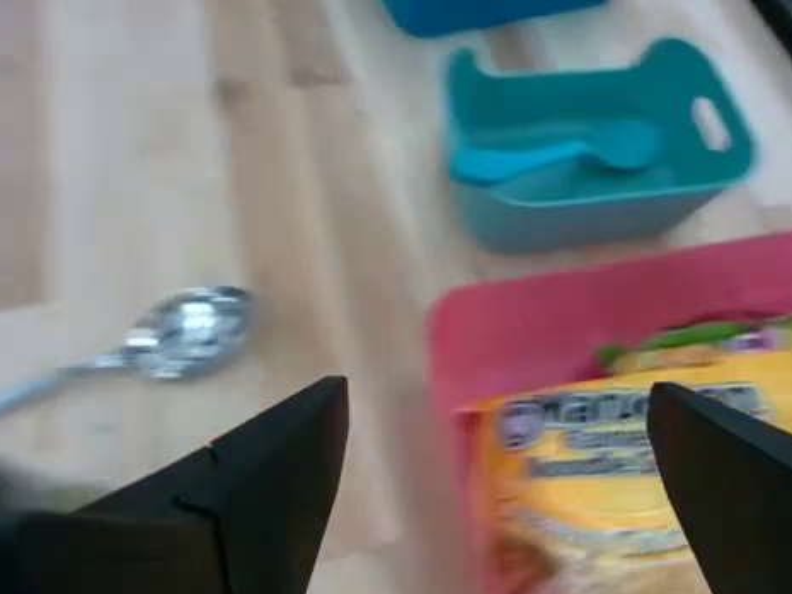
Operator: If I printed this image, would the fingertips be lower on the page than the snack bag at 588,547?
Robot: Nope.
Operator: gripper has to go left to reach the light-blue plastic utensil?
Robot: Nope.
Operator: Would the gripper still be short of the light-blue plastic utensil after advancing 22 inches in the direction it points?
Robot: Nope.
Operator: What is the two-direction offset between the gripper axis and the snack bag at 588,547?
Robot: Move the gripper 1.5 inches to the right and 3.5 inches down.
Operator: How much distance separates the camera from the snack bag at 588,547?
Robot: About 7.5 inches.
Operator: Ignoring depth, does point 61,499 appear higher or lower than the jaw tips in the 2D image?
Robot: Point 61,499 is lower in the 2D image.
